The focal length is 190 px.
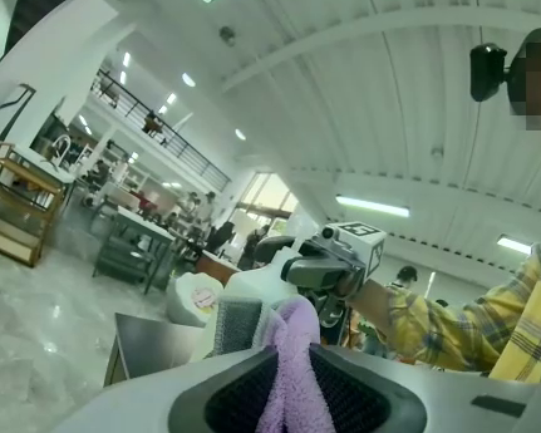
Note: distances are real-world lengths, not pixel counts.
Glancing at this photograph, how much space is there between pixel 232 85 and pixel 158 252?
2.356 meters

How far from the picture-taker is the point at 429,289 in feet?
10.075

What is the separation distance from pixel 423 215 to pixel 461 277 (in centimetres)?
192.0

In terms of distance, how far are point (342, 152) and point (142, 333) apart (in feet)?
9.891

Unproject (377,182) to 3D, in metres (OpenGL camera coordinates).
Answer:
(1.605, 0.566, -2.675)

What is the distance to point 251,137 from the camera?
10.491 feet

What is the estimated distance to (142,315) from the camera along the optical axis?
5.138ft

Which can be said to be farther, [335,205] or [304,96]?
[335,205]

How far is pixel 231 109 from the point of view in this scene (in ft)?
9.263

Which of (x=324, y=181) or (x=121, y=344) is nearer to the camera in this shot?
(x=121, y=344)

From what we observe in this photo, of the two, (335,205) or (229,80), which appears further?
(335,205)

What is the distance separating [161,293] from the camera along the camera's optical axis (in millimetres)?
2332

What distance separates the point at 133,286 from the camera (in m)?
2.029

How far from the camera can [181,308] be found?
1757 millimetres

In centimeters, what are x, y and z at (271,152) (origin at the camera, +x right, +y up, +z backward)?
(1.4, 118.9, -353.0)

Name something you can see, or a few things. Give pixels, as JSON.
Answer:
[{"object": "cloth", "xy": [300, 408]}]

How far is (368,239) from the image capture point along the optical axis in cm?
23.7

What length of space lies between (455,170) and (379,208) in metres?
1.198
